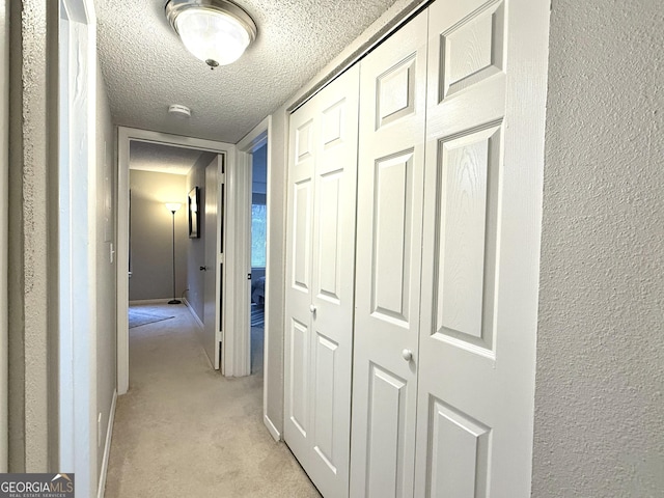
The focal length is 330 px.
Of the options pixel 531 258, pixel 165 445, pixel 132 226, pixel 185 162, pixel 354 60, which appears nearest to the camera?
pixel 531 258

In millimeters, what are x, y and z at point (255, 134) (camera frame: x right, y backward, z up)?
(-572, -2496, 860)

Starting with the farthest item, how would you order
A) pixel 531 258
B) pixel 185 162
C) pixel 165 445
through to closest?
pixel 185 162 → pixel 165 445 → pixel 531 258

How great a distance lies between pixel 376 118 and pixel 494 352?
3.01 feet

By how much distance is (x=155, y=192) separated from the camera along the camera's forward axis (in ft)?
18.6

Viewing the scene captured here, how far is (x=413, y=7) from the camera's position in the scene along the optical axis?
110cm

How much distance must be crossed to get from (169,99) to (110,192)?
0.80 metres

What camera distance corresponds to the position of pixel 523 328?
31.1 inches

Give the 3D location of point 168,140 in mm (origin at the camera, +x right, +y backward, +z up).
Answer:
(-1340, -2729, 889)

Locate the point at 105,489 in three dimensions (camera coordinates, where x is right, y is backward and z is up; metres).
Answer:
(-1.12, -1.65, -1.19)

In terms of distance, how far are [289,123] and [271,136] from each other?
0.77 feet

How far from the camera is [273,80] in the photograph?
1755 mm

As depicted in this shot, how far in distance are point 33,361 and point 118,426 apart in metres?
2.15

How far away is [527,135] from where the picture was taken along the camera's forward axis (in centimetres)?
78

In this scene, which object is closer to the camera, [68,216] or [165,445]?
[68,216]

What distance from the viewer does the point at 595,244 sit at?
0.65 meters

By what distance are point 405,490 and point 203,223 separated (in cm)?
361

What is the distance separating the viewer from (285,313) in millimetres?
2043

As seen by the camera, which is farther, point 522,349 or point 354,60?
point 354,60

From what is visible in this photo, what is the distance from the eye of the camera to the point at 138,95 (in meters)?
1.98

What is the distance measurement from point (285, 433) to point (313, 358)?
0.66 m

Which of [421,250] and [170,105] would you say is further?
[170,105]

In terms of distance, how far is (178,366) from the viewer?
318 cm
